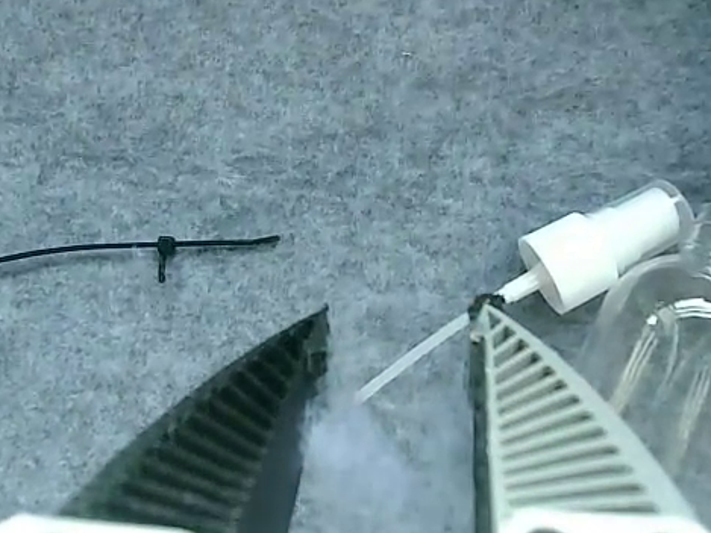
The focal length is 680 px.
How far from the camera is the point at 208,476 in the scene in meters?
0.095

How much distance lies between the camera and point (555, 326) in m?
0.191

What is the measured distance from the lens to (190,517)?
0.087 m

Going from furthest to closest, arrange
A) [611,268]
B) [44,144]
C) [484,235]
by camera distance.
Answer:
1. [44,144]
2. [484,235]
3. [611,268]

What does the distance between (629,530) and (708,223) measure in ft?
0.410

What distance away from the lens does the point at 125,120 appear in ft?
0.701

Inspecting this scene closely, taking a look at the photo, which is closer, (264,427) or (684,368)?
(264,427)

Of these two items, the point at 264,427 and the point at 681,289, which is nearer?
the point at 264,427

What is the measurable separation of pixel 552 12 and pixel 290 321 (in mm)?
119

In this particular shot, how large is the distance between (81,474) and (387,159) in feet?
0.424

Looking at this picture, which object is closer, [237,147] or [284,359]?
[284,359]

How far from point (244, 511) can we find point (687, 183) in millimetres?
155

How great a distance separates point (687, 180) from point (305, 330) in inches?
4.78

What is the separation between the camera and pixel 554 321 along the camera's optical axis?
0.626 ft

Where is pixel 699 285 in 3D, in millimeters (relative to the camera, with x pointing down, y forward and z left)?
(5, 178, -88)

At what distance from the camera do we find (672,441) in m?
0.185

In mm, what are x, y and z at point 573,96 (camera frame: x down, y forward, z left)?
(-49, 197, -63)

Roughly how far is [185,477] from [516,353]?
0.200 ft

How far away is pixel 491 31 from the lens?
201 millimetres

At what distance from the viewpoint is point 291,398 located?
11.8cm

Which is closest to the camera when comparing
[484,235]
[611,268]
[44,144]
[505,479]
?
[505,479]

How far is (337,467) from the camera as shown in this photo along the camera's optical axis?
0.194 metres

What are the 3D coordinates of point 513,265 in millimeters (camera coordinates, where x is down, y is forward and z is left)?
(0, 194, -44)
